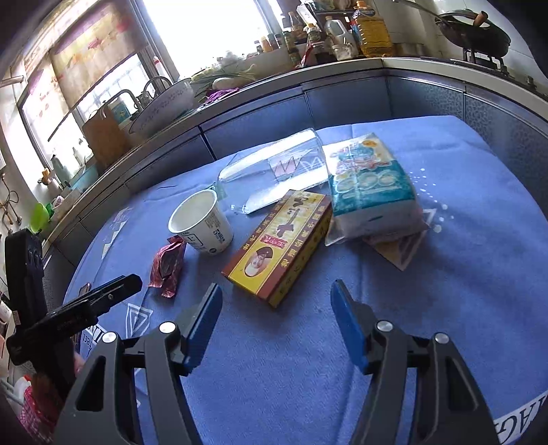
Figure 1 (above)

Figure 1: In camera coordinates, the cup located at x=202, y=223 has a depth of 20.9 cm.
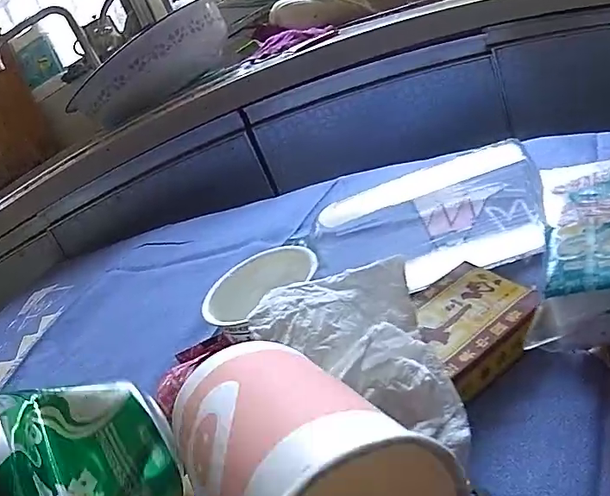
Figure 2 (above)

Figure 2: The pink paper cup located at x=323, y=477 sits 8.6 cm from the camera.
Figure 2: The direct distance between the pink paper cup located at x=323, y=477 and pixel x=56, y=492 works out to 11.0 cm.
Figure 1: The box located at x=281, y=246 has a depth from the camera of 18.6 cm.
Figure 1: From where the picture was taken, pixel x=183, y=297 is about 22.1 cm away.
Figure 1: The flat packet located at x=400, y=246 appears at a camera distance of 16.4 cm.
